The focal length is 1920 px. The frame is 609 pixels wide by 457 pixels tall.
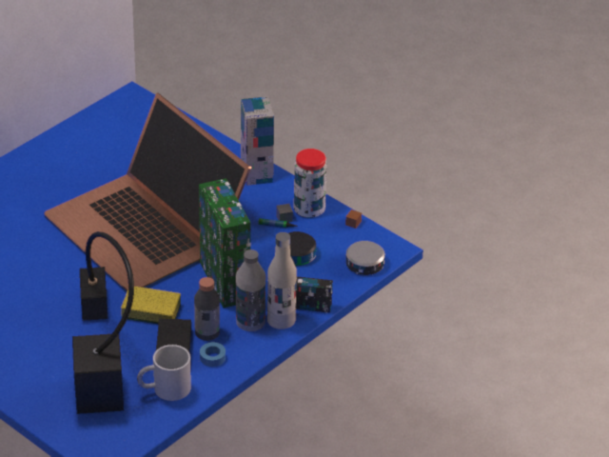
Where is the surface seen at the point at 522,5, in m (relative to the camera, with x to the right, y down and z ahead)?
(0.752, -0.768, 6.624)

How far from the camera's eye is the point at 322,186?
14.210ft

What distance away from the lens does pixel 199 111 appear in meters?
6.11

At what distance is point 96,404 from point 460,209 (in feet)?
6.96

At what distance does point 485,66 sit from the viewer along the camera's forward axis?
20.792 ft

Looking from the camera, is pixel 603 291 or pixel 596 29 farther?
pixel 596 29

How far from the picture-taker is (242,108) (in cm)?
439.6

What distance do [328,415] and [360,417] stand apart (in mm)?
83

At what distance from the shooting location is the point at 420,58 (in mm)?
6363

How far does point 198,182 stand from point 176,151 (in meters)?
0.10

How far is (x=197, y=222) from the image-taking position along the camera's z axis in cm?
430.5

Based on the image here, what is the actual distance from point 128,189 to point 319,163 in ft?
1.51

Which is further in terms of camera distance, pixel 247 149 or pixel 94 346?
pixel 247 149

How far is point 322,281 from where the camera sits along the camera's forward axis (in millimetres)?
4106

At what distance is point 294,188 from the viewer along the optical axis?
4357mm

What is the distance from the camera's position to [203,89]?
620.3 cm

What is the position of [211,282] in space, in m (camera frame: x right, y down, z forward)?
(-0.192, 0.111, 3.990)

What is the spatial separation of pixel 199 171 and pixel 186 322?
403 millimetres

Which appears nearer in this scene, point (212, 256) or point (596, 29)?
point (212, 256)

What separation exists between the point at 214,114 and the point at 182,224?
1.80 meters

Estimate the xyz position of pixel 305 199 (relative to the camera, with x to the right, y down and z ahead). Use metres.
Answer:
(0.003, -0.065, 4.342)

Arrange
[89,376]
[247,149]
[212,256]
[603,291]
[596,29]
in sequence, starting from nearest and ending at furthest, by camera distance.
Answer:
[89,376], [212,256], [247,149], [603,291], [596,29]

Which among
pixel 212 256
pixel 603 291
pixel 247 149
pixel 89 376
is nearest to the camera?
pixel 89 376
